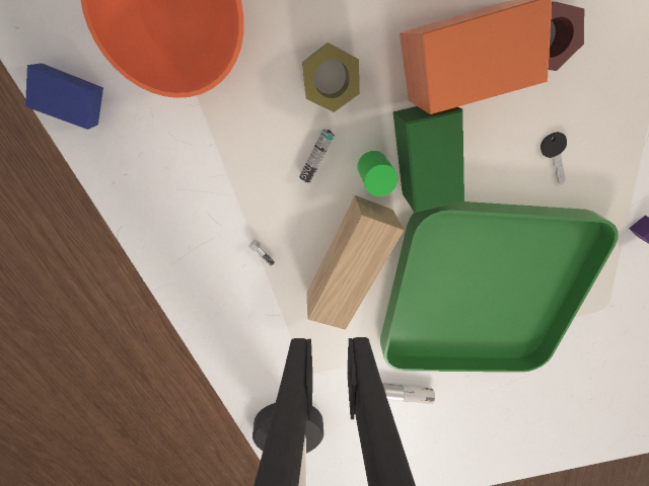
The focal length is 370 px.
Query: The battery at 316,155 and the nut at 347,87: distance?
Result: Roughly 0.056 m
Query: what is distance of the bowl at 168,42 to the camera
Result: Roughly 0.251 m
Query: what depth is the battery at 316,155 at
Result: Roughly 0.291 m
Query: What's the distance to the bolt at 259,249 from the camera position?
Result: Roughly 0.335 m
Query: Depth check: which is nearer the camera, the surface at 368,42 or the block at 352,262?
Result: The surface at 368,42
Query: Which is farther out, the cylinder at 377,173 or the surface at 109,277?
Result: The surface at 109,277
Query: how far away is the nut at 347,87 from the camera in this shot
Result: Roughly 0.259 m
Query: From the camera's point of view, is the surface at 626,337 more than 0.61 m away?
Result: No
